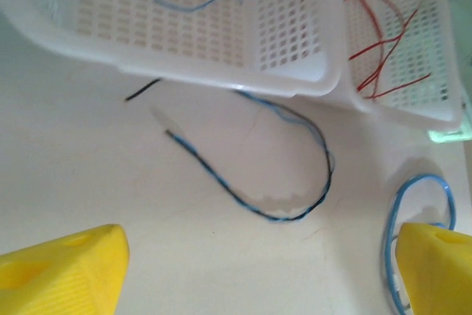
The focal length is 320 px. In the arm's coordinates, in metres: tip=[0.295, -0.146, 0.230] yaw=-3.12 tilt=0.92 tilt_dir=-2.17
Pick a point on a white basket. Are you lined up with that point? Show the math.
White basket: pixel (278, 44)
Spot straight below the gripper: (107, 219)
Gap right in the image ≈ 0.148 m
Gap up in the image ≈ 0.183 m
Image right, in the arm's axes = (cos(yaw), sin(yaw)) = (cos(-3.12), sin(-3.12)) = (-1.000, -0.022)
Image up, in the arm's axes = (-sin(yaw), cos(yaw)) = (0.022, -1.000)
Move = gap right × image right + gap up × image up = 0.148 × (-1.000, -0.022) + 0.183 × (0.022, -1.000) = (-0.144, -0.186) m
Goal = tip + move = (0.295, -0.146) + (-0.144, -0.186) = (0.151, -0.332) m
Distance to move = √((-0.144)² + (-0.186)²) = 0.235 m
Lined up (within 0.02 m)? 0.235 ≥ 0.02, so no
